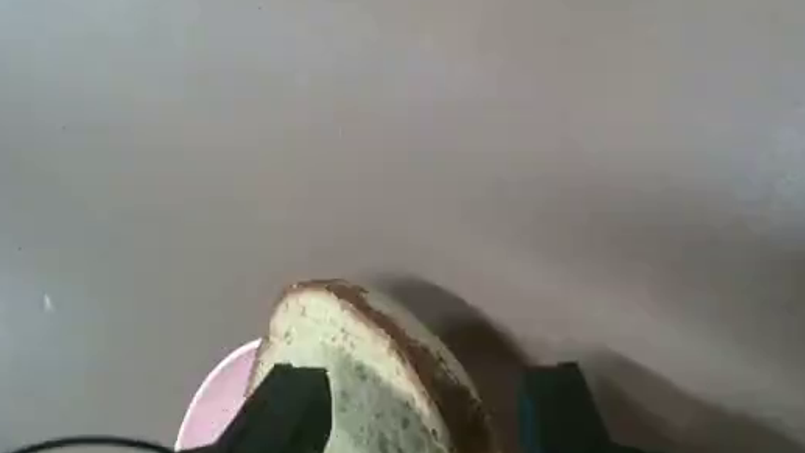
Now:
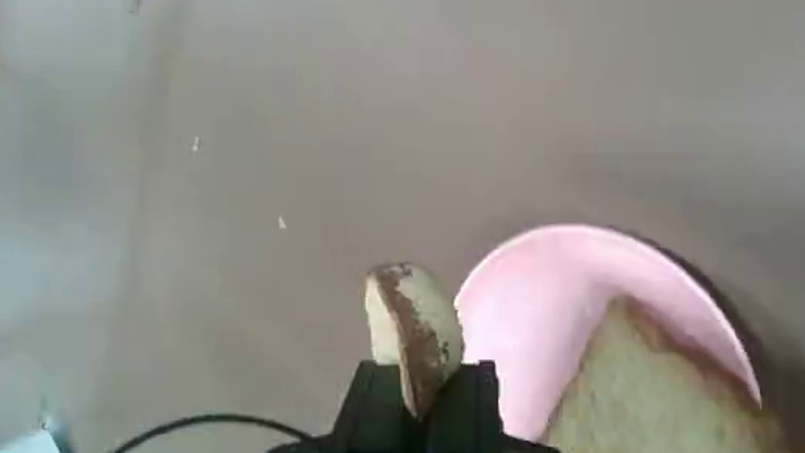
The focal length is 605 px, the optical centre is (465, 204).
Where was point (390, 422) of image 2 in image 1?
on the gripper
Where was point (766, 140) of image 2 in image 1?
[560, 198]
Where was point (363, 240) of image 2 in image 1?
[123, 331]
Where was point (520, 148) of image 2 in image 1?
[278, 211]
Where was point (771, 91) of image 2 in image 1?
[563, 124]
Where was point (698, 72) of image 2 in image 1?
[473, 100]
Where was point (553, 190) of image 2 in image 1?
[313, 269]
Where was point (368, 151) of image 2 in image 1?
[128, 215]
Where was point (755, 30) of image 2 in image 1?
[540, 37]
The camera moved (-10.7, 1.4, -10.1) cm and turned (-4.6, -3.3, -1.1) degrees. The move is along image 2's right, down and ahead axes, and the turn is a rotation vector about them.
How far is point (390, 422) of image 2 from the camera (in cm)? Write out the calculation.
In image 1: it moves with the camera, so can't triangulate
Estimated depth ≈ 11.6 cm
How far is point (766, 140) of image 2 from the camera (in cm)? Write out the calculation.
In image 1: (560, 198)
Lens distortion: small
Without the rotation = (560, 198) rotated by (4.6, 3.3, 1.1) degrees = (597, 151)
Disparity in x = 597 − 766 = -169 px
Pixels from centre = 597 − 465 = 132 px
Depth = (focal length × move right − pixels from centre × move ahead) / disparity = (605 × (-10.7) − 132 × (-10.1)) / (-169) = (-6473.5 − (-1333.2)) / (-169) = -5140.3 / (-169) = 30.4 cm
